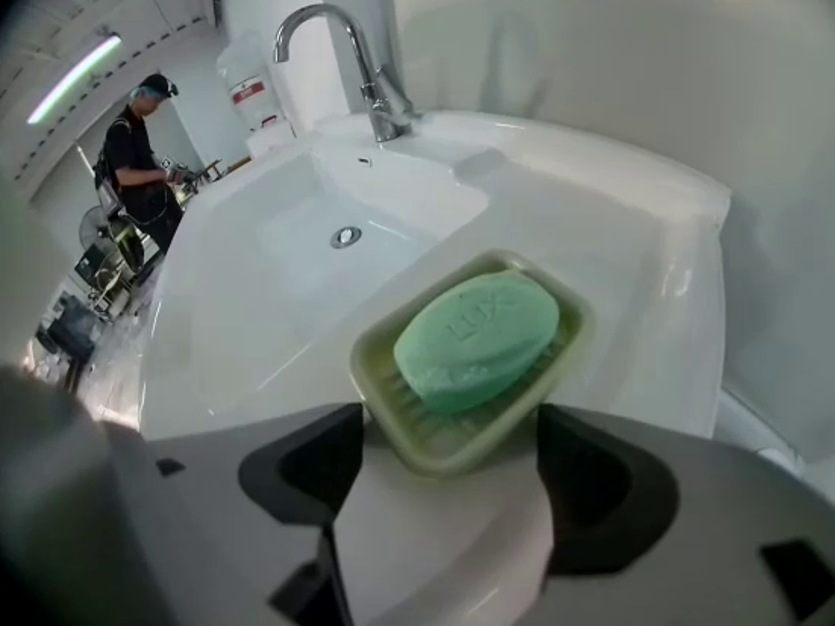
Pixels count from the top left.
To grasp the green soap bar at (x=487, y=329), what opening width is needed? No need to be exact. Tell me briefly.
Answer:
Somewhere near 0.06 m.
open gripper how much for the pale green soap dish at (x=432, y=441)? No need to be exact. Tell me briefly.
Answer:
I'd put it at 0.09 m.
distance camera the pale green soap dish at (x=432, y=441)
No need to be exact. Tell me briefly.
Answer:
About 0.09 m from the camera.
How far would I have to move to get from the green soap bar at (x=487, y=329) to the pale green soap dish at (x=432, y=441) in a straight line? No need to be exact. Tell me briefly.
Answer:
About 0.06 m, straight-line.
